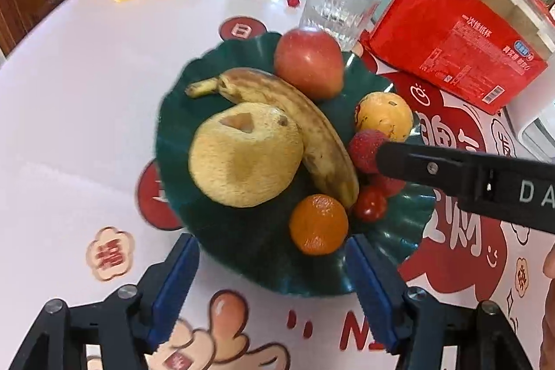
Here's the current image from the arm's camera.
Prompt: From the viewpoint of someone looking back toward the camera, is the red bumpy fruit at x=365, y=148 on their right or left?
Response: left

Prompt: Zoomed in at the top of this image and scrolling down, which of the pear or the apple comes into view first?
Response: the apple

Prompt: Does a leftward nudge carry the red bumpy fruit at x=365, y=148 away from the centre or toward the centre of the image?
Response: toward the centre

